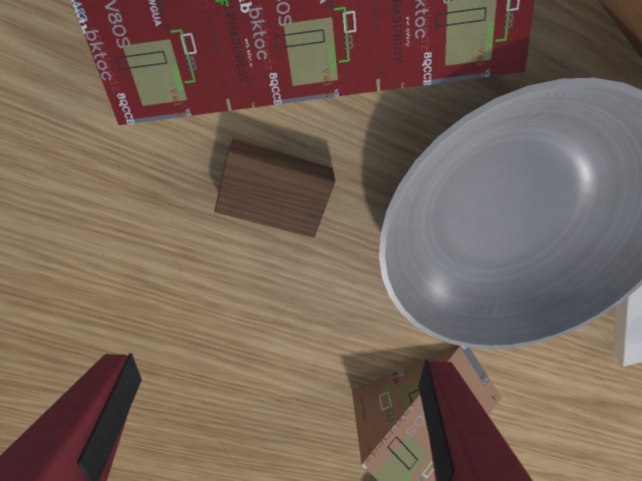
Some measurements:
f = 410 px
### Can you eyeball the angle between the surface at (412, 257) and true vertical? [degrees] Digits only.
50

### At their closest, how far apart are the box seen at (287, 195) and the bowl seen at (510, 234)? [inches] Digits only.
1.2

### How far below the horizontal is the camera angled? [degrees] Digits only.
58

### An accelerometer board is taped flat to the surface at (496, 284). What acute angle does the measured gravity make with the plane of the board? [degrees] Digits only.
58

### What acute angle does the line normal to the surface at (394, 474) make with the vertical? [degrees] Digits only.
32

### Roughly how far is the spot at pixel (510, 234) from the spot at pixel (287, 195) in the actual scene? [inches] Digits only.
5.4

